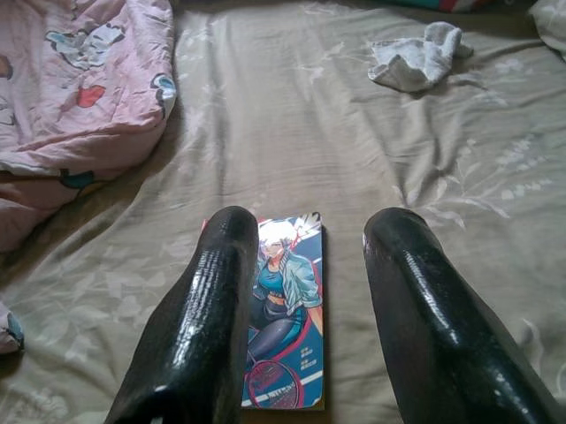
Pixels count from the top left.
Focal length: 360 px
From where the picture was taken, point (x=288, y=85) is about 627 mm away.
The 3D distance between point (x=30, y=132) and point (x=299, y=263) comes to 489 mm.
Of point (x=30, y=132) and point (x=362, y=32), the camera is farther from point (x=362, y=32).
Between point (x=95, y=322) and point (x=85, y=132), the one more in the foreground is point (x=95, y=322).
